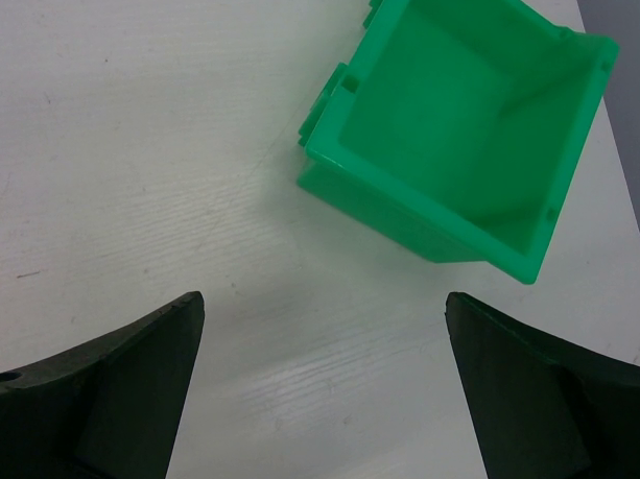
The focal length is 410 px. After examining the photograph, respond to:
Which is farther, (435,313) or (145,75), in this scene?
(435,313)

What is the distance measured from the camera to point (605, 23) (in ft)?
1.090

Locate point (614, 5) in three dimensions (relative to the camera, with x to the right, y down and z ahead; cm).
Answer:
(23.9, -19.0, 32.5)

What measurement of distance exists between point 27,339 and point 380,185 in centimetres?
17.5

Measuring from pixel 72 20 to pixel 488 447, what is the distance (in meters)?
0.257

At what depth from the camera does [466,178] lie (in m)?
0.258

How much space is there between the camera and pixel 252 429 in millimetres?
214

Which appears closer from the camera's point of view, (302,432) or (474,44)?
(302,432)

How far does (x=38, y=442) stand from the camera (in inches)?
2.57

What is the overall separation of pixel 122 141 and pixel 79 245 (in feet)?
0.183

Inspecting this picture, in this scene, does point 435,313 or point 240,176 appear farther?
point 435,313

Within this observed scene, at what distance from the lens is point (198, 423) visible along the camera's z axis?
0.679ft

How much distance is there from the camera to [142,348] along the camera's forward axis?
101 mm

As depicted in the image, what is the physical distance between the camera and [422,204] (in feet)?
0.547

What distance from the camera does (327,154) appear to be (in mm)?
157

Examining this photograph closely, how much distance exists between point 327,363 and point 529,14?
0.234 meters

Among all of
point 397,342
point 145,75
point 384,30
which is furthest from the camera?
point 397,342

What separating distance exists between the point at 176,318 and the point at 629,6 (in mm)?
406

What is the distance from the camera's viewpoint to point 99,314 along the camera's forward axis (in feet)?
0.655

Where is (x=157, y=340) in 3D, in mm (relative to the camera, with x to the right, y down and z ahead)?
(-43, 27, 109)

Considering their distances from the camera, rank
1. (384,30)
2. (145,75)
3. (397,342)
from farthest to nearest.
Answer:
(397,342), (145,75), (384,30)

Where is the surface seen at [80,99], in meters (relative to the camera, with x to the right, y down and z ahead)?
(-0.118, -0.069, 0.206)

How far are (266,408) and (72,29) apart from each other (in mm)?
216
